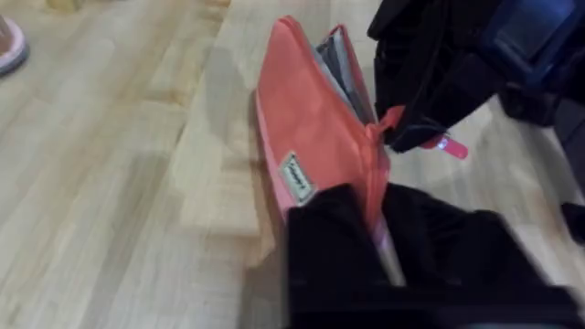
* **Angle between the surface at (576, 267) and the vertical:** 90 degrees
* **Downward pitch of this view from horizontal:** 54 degrees
